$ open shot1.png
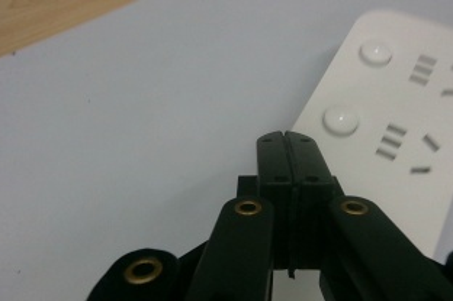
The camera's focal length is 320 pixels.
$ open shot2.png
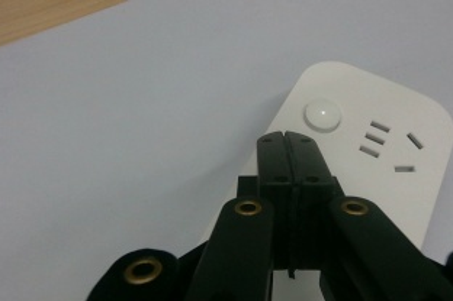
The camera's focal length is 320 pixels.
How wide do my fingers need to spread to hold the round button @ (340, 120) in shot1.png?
0.015 m
